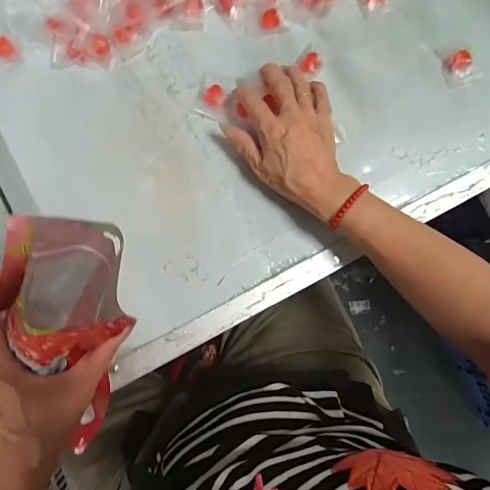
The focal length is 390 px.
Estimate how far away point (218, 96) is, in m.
0.404
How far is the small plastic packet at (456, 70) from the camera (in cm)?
42.1
